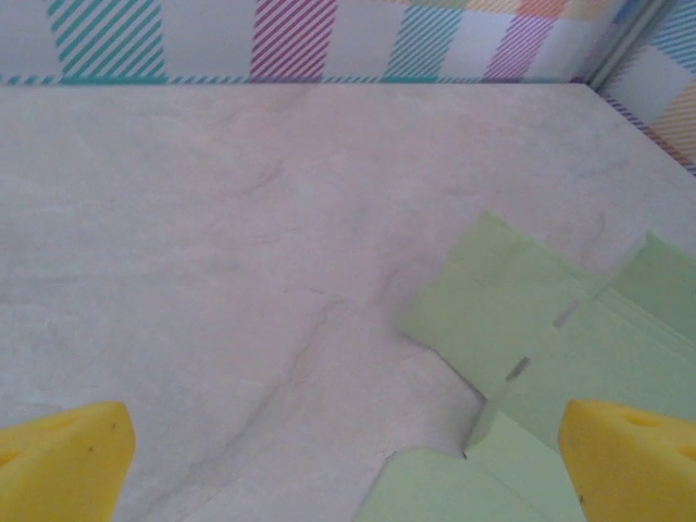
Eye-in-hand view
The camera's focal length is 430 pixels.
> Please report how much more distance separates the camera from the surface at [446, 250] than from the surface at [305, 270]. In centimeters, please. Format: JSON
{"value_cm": 5.2}
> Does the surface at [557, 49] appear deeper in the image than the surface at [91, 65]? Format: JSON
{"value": true}
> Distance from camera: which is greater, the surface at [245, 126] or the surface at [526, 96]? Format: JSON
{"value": "surface at [526, 96]"}
